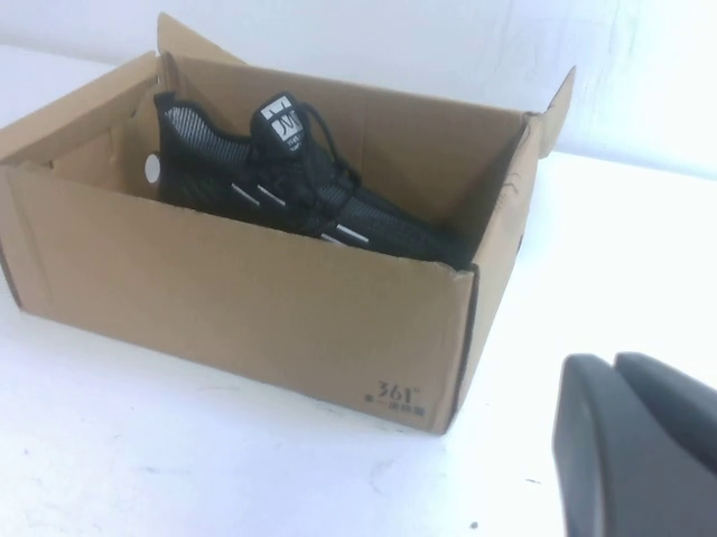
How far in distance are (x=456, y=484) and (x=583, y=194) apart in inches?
13.86

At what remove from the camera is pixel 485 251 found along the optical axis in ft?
1.08

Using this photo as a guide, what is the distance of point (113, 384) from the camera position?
43.1 cm

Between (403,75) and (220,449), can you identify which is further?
(403,75)

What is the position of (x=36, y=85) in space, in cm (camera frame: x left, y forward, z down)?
(37.8, 82.3, -23.1)

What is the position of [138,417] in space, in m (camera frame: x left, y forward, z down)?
(0.127, 0.408, 0.085)

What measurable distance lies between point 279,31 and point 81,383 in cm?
49.9

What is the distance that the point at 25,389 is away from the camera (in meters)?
0.43

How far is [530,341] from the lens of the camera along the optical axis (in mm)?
459

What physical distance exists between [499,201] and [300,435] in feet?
0.57

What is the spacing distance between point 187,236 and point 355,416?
14.5cm

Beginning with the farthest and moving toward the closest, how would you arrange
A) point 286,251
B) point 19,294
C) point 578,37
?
1. point 578,37
2. point 19,294
3. point 286,251

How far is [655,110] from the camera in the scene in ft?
2.12

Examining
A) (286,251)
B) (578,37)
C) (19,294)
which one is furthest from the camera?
(578,37)

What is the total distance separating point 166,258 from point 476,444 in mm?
207

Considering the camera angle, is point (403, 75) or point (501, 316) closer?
point (501, 316)

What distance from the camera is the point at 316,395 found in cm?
40.8

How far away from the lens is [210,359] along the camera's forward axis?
0.43 meters

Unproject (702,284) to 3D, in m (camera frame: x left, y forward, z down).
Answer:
(-0.264, 0.508, 0.007)

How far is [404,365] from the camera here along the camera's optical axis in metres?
0.36

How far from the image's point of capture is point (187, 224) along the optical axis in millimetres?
358

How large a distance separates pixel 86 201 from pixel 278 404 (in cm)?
16.2
